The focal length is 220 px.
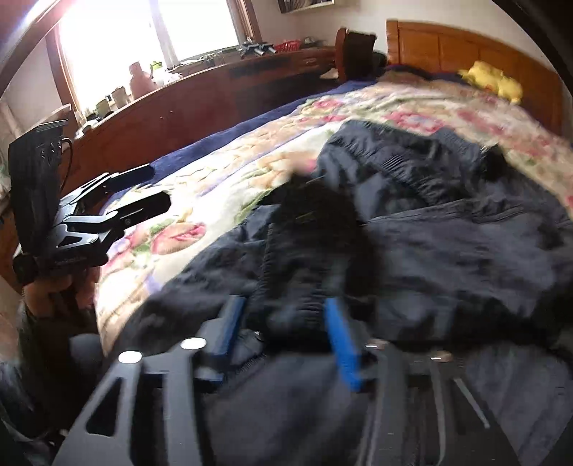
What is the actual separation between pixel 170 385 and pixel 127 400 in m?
0.01

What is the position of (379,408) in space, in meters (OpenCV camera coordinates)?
(0.025, 0.046, 0.042)

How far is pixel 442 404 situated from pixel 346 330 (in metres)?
0.05

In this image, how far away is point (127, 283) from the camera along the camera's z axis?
0.21m

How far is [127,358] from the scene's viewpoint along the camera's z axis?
5.5 centimetres

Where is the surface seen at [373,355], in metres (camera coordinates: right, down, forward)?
(0.030, 0.041, 0.065)

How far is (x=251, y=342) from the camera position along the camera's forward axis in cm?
15.4

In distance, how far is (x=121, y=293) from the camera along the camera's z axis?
0.20m

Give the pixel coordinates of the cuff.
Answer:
[305, 288]

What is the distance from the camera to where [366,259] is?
6.57 inches

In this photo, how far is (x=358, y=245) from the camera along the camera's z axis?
0.568ft

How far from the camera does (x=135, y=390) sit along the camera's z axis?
43 mm

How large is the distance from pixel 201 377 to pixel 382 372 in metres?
0.06

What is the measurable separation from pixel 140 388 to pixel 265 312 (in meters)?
0.10

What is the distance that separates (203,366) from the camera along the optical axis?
6.4 centimetres
